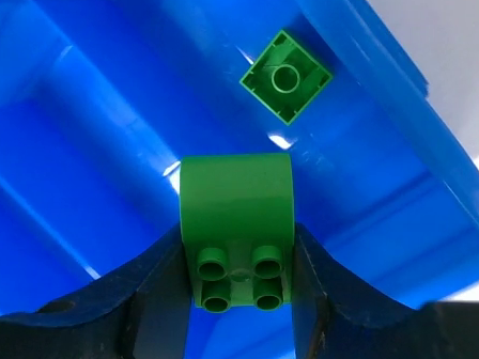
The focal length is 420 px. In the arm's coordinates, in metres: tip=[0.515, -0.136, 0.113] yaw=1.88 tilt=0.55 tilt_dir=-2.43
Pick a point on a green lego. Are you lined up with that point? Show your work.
Green lego: at (235, 197)
Where the gripper would land: (241, 231)
Gap right in the picture ≈ 0.003 m
Gap up in the picture ≈ 0.021 m
Picture right, in the arm's axes = (cos(yaw), sin(yaw)) = (cos(1.88), sin(1.88)) = (-0.304, 0.953)
Picture up, in the arm's axes = (-sin(yaw), cos(yaw)) = (-0.953, -0.304)
Move = gap right × picture right + gap up × picture up = 0.003 × (-0.304, 0.953) + 0.021 × (-0.953, -0.304) = (-0.021, -0.004) m
Goal = tip + move = (0.515, -0.136) + (-0.021, -0.004) = (0.494, -0.140) m
Distance to move = √((-0.021)² + (-0.004)²) = 0.021 m
Lined up (within 0.02 m)? 0.021 ≥ 0.02, so no
